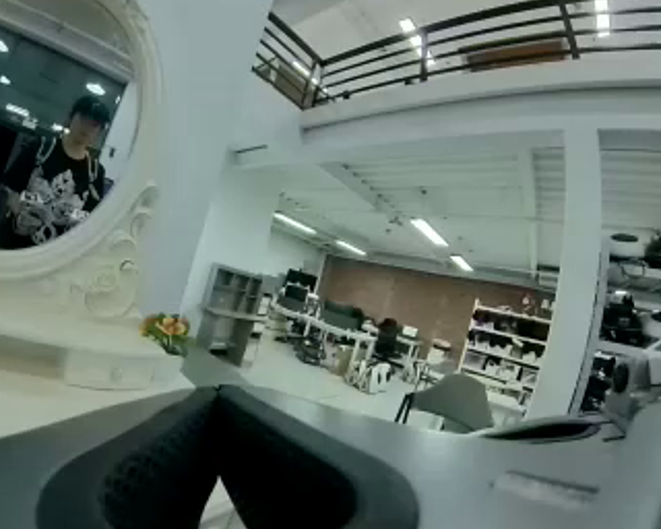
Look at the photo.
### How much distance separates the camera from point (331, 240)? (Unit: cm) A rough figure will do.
about 525 centimetres

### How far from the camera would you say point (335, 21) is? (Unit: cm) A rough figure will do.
about 411 centimetres

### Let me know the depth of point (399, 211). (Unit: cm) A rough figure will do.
about 465 centimetres

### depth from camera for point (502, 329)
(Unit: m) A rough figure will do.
about 6.27 metres

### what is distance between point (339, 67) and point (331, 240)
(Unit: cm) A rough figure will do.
about 269 centimetres

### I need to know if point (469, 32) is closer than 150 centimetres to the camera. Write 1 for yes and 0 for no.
0

